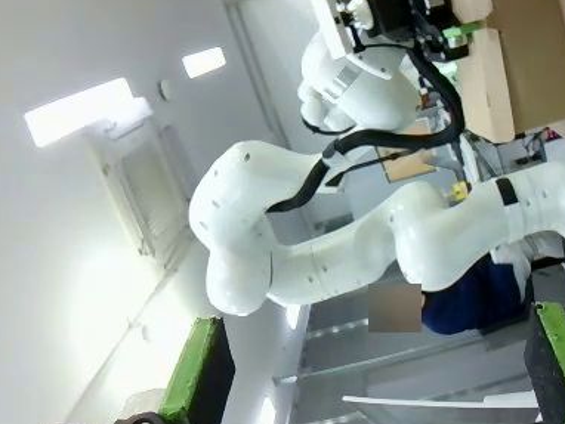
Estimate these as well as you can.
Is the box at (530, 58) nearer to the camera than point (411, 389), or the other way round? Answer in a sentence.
I'd say the box at (530, 58).
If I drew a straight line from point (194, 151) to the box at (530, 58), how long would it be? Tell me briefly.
About 11.4 feet, straight-line.
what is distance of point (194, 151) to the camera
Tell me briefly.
Approximately 12.6 feet.
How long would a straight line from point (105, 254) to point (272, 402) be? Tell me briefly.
5.8 feet
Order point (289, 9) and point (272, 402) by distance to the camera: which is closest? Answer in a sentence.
I'd say point (272, 402).
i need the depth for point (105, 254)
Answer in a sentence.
The camera is 8.3 feet from point (105, 254).
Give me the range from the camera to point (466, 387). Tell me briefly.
About 11.0 feet from the camera.
